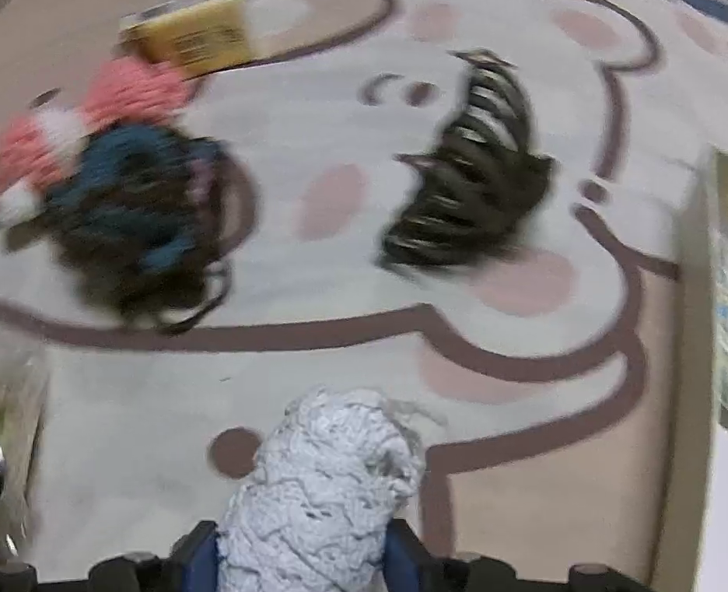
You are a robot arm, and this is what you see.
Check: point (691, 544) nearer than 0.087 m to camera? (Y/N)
N
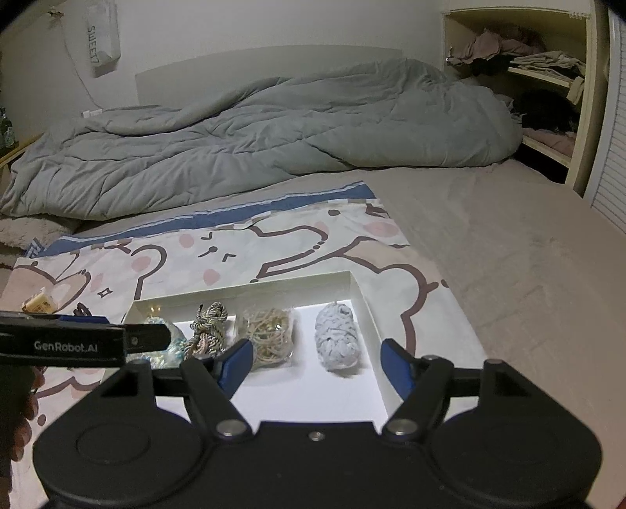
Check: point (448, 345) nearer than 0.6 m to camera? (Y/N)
Y
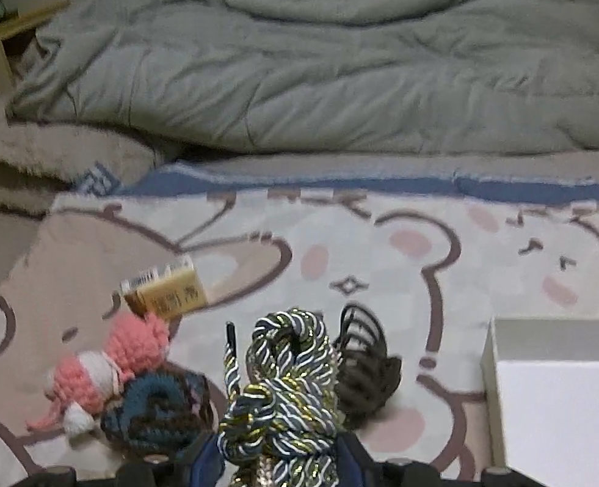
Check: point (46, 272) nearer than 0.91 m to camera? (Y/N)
Y
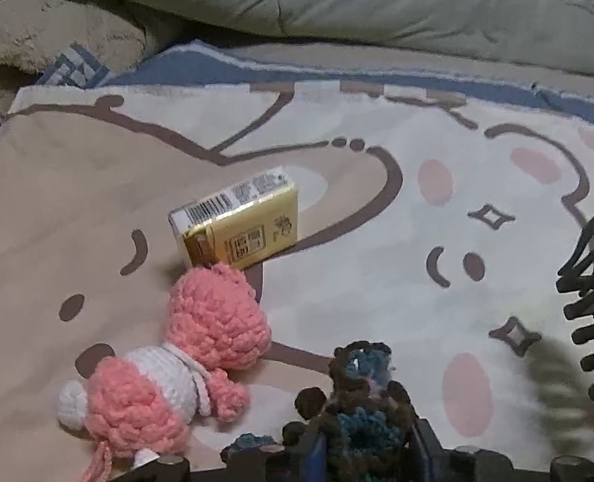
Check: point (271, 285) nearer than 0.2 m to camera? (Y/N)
N
